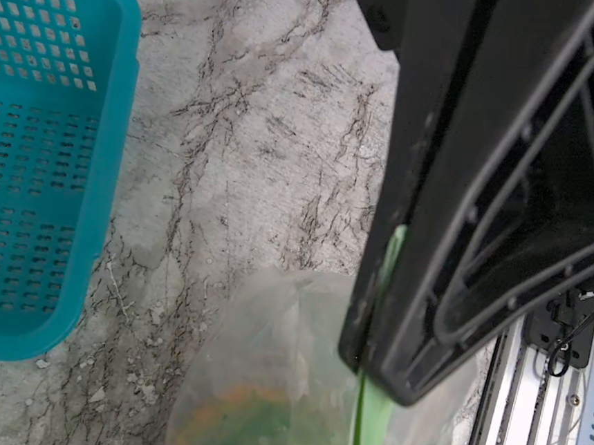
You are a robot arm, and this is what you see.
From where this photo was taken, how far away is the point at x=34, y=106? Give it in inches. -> Approximately 16.9 in.
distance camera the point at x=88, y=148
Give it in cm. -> Its depth is about 42.5 cm.
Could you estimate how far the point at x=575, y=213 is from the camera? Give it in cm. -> Depth: 9.8 cm.
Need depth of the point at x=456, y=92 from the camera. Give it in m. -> Approximately 0.087 m.
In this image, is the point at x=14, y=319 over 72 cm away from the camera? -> no
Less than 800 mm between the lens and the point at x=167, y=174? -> yes
